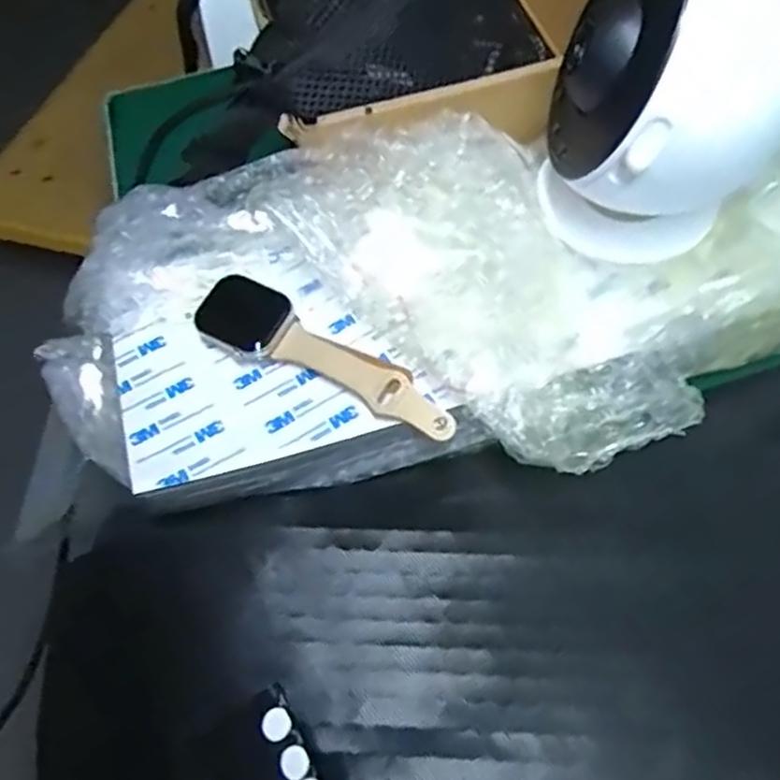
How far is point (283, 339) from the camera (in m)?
0.302
